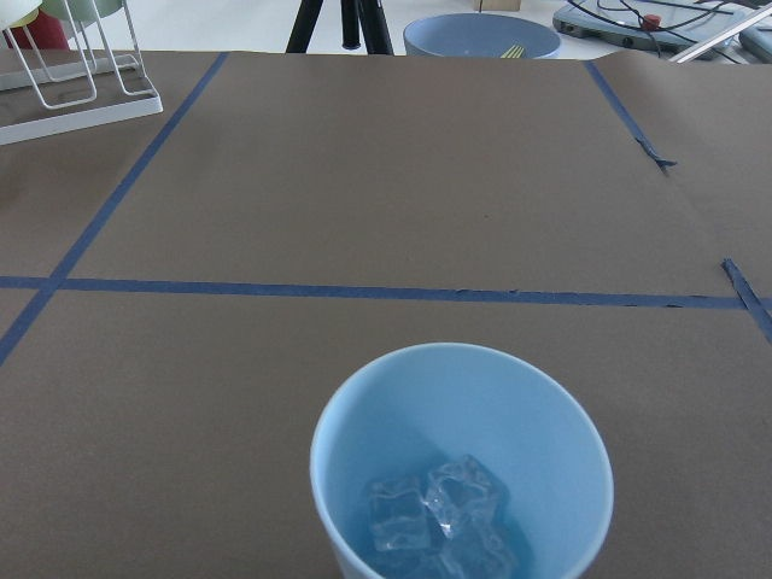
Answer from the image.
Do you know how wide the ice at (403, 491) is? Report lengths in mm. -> 20
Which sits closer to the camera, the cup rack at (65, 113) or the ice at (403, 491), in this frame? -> ice
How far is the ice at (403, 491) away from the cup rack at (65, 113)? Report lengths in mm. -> 466
